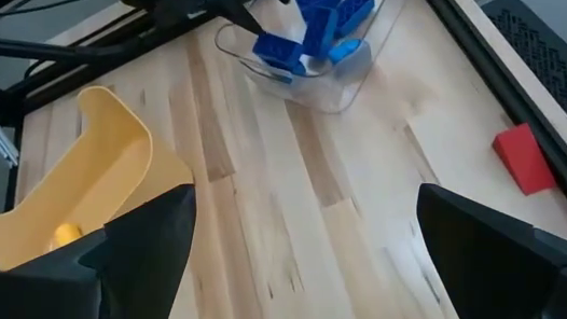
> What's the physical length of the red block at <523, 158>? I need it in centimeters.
7 cm.
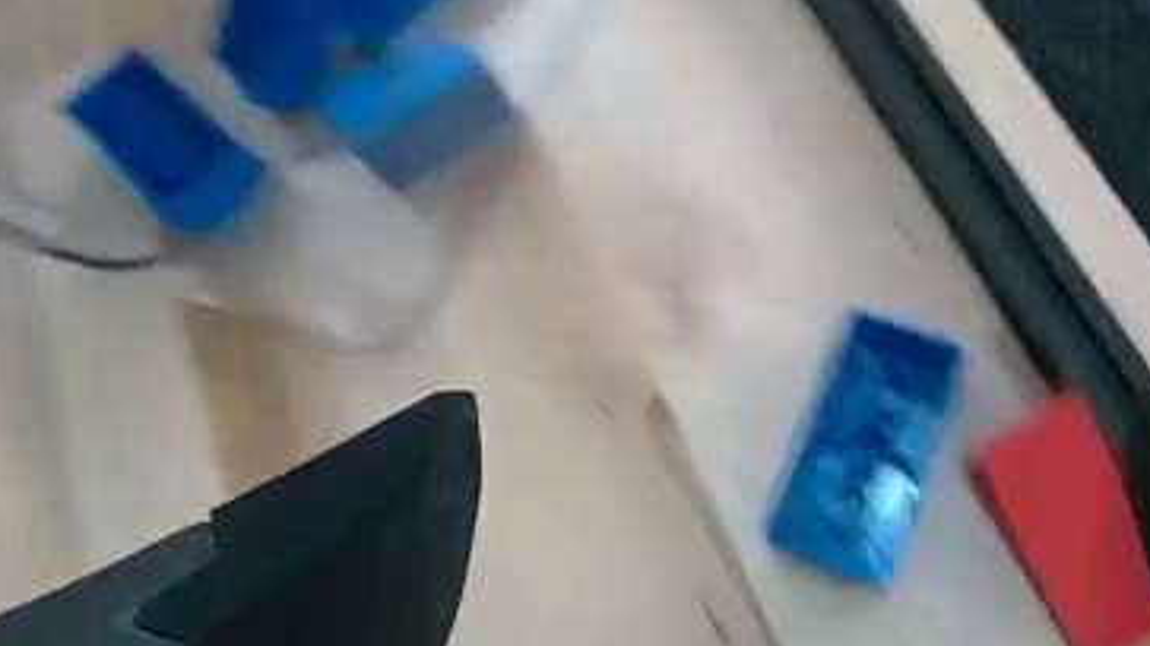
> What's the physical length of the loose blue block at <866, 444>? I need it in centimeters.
7 cm.
